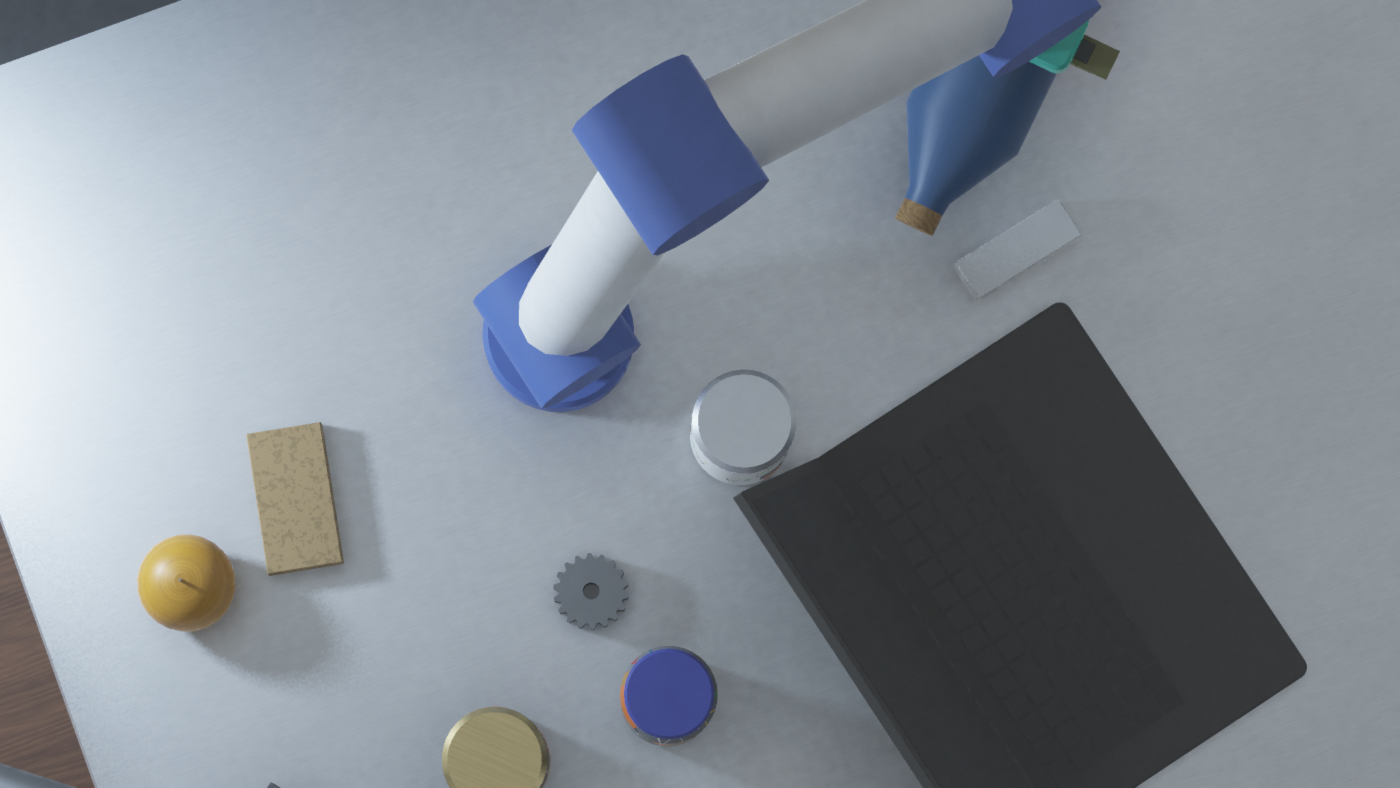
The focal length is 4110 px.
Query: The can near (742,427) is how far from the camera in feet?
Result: 10
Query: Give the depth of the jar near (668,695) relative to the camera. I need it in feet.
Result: 9
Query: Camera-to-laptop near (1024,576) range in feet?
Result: 10
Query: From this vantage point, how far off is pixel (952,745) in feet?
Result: 9
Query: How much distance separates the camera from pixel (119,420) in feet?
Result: 10
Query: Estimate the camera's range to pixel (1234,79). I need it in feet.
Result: 10
